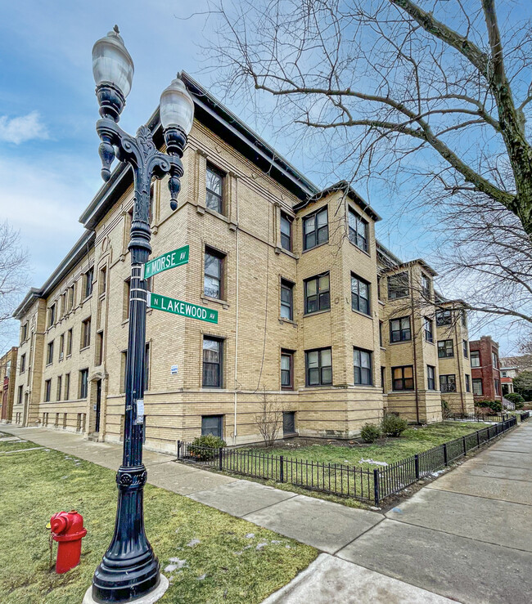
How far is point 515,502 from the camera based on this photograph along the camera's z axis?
6.84 metres

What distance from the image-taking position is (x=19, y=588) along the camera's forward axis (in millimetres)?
3914

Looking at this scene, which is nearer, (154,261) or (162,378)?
(154,261)

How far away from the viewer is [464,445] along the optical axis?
1193 centimetres

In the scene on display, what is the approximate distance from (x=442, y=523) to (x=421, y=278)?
21530mm

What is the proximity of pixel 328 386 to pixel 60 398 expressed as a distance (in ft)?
67.8

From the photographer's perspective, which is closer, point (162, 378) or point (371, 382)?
point (162, 378)

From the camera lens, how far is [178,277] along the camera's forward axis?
42.9 feet

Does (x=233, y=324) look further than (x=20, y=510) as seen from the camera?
Yes

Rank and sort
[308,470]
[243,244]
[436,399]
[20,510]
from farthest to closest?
[436,399]
[243,244]
[308,470]
[20,510]

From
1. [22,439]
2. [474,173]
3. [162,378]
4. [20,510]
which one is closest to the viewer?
[474,173]

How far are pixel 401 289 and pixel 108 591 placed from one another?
12.8 m

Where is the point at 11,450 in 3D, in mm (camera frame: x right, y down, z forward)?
(-10015, 5870, 14609)

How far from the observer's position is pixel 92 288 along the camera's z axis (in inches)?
853

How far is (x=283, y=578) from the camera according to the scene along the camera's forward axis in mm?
3949

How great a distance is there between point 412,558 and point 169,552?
2.96 metres

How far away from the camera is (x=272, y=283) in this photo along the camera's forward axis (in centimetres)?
1670

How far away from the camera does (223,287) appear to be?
14.5 metres

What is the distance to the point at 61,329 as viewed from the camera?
2838cm

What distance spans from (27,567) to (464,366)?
3536cm

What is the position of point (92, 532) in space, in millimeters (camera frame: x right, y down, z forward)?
(-2522, 3346, 5375)

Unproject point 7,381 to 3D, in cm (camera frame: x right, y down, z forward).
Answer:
(-3217, 989, 4619)

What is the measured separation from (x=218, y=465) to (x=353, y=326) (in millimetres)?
9247
